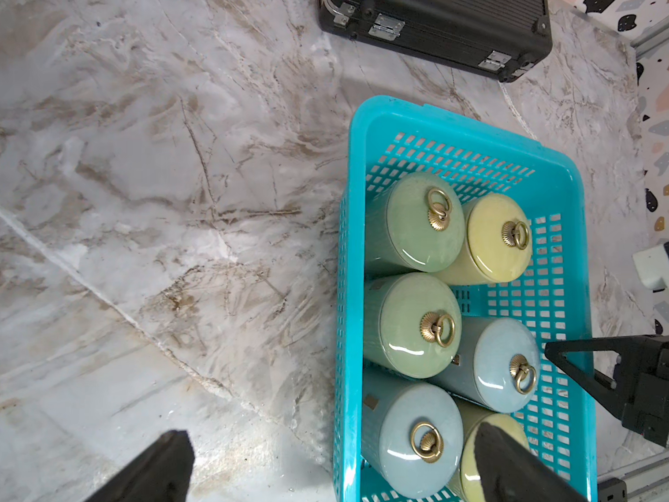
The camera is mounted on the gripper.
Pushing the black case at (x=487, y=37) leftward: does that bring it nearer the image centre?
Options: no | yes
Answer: yes
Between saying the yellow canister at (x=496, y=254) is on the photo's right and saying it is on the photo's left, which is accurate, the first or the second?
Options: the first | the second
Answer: the first
